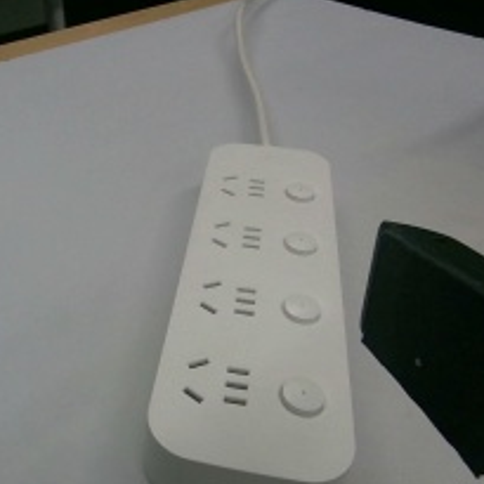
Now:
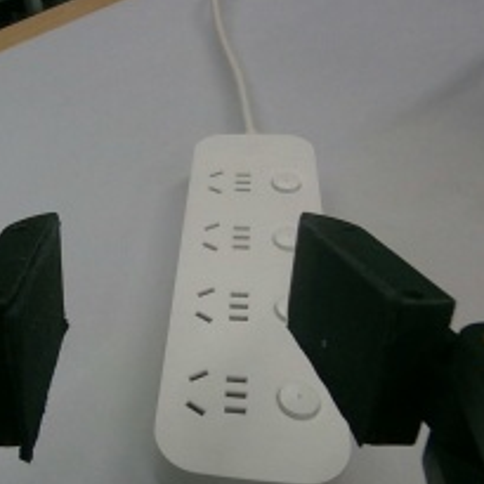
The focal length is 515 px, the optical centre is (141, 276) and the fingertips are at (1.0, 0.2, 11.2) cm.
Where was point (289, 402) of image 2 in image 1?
[292, 398]
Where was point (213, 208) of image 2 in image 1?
[225, 209]
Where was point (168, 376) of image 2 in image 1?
[167, 361]
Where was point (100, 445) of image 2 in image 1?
[86, 430]
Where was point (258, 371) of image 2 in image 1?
[261, 365]
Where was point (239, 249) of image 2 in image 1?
[249, 247]
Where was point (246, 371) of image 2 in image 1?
[249, 364]
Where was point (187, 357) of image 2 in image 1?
[188, 345]
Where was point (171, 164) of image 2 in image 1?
[183, 171]
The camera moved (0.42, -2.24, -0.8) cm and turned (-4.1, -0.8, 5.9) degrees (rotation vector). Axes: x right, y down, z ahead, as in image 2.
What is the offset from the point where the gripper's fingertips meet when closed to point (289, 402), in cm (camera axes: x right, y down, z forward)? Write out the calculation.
Match in image 1: (292, 398)
Lens distortion: small
Without the rotation = (292, 398) rotated by (4.1, 0.8, -5.9) degrees = (308, 344)
Shift in y = 344 - 402 = -58 px
Pixels from centre = 344 - 276 = 68 px
Depth = (focal length * move down - pixels from centre * move ahead) / shift = (515 * (-2.24) - 68 * (-0.8)) / (-58) = (-1153.6 - (-54.4)) / (-58) = -1099.2 / (-58) = 19.0 cm
Right of the camera = (x - centre x) * depth / focal length = (289 - 141) * 19.0 / 515 = 5.5 cm
Down from the camera = (y - centre y) * depth / focal length = (402 - 276) * 19.0 / 515 = 4.6 cm
Offset = (right, down, depth) - fingertips = (5.5, 4.6, 19.0) - (1.0, 0.2, 11.2) = (4.5, 4.4, 7.8) cm
Between the fingers? no
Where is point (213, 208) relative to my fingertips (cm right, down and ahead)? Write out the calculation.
Match in image 1: (225, 209)
Lens distortion: small
Without the rotation = (225, 209) rotated by (4.1, 0.8, -5.9) degrees = (224, 162)
Shift in y = 162 - 208 = -46 px
Pixels from centre = 162 - 276 = -114 px
Depth = (focal length * move down - pixels from centre * move ahead) / shift = (515 * (-2.24) - (-114) * (-0.8)) / (-46) = (-1153.6 - 91.2) / (-46) = -1244.8 / (-46) = 27.1 cm
Right of the camera = (x - centre x) * depth / focal length = (213 - 141) * 27.1 / 515 = 3.8 cm
Down from the camera = (y - centre y) * depth / focal length = (208 - 276) * 27.1 / 515 = -3.6 cm
Offset = (right, down, depth) - fingertips = (3.8, -3.6, 27.1) - (1.0, 0.2, 11.2) = (2.8, -3.8, 15.9) cm
Between the fingers? no
